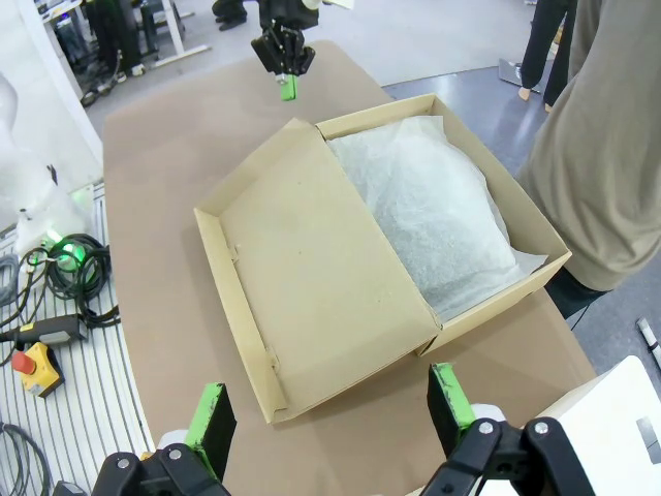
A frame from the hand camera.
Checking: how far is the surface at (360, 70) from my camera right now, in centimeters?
70.7
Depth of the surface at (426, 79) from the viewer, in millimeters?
1886
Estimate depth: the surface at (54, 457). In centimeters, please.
45.2
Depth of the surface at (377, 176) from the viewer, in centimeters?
45.2
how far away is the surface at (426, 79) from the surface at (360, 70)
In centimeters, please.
141.7
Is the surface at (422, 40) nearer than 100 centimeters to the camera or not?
no
